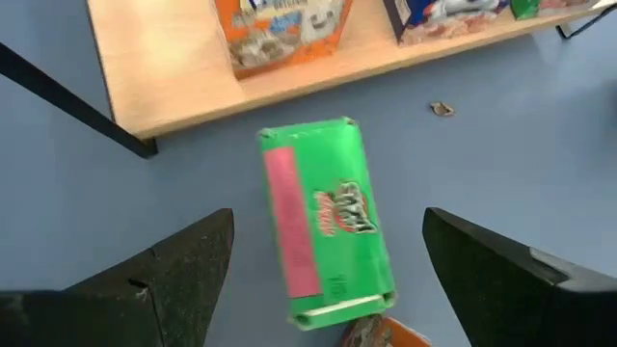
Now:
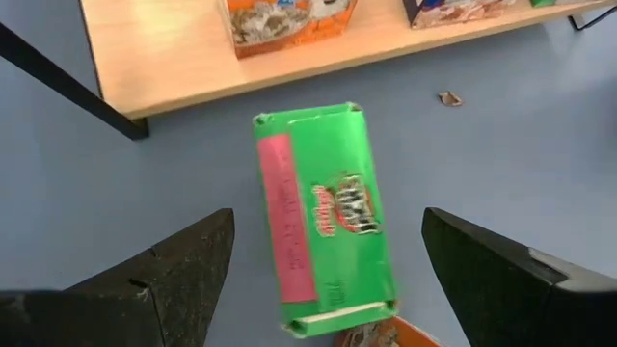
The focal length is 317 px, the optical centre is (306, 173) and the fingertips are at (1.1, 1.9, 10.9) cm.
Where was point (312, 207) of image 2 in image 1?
[315, 211]
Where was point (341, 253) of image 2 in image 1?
[341, 251]
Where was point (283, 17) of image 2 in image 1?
[276, 42]
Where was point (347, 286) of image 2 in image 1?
[348, 281]
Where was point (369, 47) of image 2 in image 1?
[359, 65]
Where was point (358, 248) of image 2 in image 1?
[356, 246]
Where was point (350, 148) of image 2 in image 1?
[347, 158]
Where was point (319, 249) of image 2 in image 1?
[322, 248]
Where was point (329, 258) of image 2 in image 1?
[330, 256]
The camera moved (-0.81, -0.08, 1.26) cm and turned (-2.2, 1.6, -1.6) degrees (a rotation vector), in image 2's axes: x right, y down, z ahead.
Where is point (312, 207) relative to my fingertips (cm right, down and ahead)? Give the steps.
Match in image 1: (315, 211)
Lens distortion: small
Without the rotation = (315, 211) rotated by (2.2, -1.6, 1.6) degrees = (305, 199)
Shift in y = 199 - 207 = -8 px, too small to triangulate
Depth by eye ~ 10.5 cm
Right of the camera = (x - centre x) * depth / focal length = (312 - 306) * 10.5 / 317 = 0.2 cm
Down from the camera = (y - centre y) * depth / focal length = (207 - 173) * 10.5 / 317 = 1.1 cm
Offset = (right, down, depth) - fingertips = (0.2, 1.1, 10.5) - (1.1, 1.9, 10.9) = (-0.9, -0.8, -0.4) cm
Between the fingers? yes
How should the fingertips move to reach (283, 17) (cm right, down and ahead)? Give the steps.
Match in image 1: (276, 42)
Lens distortion: small
Without the rotation = (276, 42) rotated by (2.2, -1.6, 1.6) degrees = (270, 26)
Shift in x = 270 - 283 = -13 px
Pixels from centre = 270 - 306 = -36 px
Depth = (focal length * move right - pixels from centre * move ahead) / shift = (317 * (-0.81) - (-36) * 1.26) / (-13) = (-256.77 - (-45.36)) / (-13) = -211.41 / (-13) = 16.3 cm
Right of the camera = (x - centre x) * depth / focal length = (283 - 306) * 16.3 / 317 = -1.2 cm
Down from the camera = (y - centre y) * depth / focal length = (17 - 173) * 16.3 / 317 = -8.0 cm
Offset = (right, down, depth) - fingertips = (-1.2, -8.0, 16.3) - (1.1, 1.9, 10.9) = (-2.3, -9.9, 5.4) cm
Between the fingers? no
